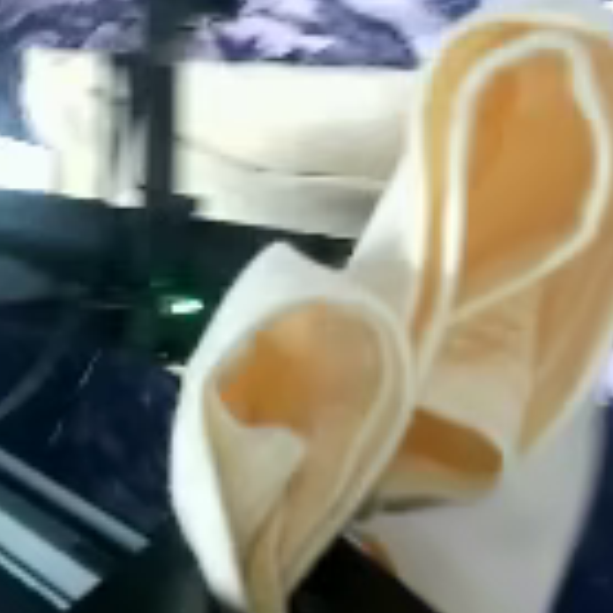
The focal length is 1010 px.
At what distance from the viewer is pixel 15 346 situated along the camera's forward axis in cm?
69.6

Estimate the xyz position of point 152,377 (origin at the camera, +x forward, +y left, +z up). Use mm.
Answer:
(604, 93, -42)

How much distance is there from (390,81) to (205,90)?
0.118 meters

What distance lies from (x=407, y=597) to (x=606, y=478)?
1.095 ft

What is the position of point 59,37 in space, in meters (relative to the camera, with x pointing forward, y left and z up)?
(0.645, 0.156, 0.170)

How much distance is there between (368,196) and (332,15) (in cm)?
9.5

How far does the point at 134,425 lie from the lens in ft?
2.020

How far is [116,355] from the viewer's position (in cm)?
62.1

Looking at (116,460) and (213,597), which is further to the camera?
(116,460)

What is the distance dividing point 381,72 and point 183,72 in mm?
130

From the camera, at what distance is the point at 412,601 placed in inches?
4.80

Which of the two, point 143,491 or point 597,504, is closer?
point 597,504

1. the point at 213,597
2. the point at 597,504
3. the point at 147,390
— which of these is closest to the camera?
the point at 213,597

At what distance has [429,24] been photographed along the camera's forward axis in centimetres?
47.5

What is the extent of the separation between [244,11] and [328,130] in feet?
0.306

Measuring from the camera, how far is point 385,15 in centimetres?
49.2

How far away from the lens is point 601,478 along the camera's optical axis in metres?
0.436

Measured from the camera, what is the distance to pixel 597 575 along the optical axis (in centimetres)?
43.7

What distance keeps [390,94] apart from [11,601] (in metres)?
0.462

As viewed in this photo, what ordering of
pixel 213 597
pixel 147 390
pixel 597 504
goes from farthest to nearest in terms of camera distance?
1. pixel 147 390
2. pixel 597 504
3. pixel 213 597

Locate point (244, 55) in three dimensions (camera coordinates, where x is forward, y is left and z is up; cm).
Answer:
(54.8, 3.3, 13.3)

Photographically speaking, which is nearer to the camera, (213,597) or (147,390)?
(213,597)

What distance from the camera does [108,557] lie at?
63.9 cm
